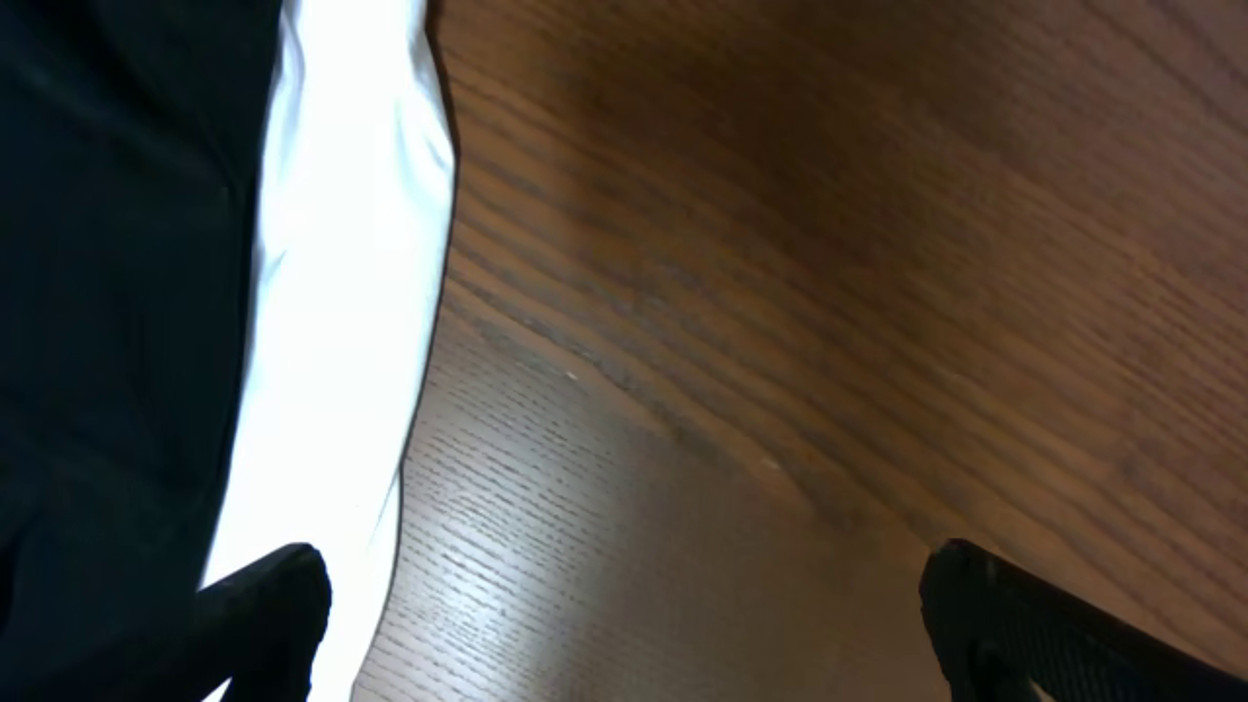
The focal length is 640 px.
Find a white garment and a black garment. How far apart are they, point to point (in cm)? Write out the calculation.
White garment: at (342, 293), depth ≈ 21.3 cm
Black garment: at (98, 293), depth ≈ 20.2 cm
Gap across the image ≈ 7.4 cm
Depth gap = 21.3 − 20.2 = 1.1 cm
Total distance = √(gap across the image² + depth gap²) = √(7.4² + 1.1²) = 7.5 cm
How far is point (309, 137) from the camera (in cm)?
20.4
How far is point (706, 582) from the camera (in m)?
0.239
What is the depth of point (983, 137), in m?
0.219
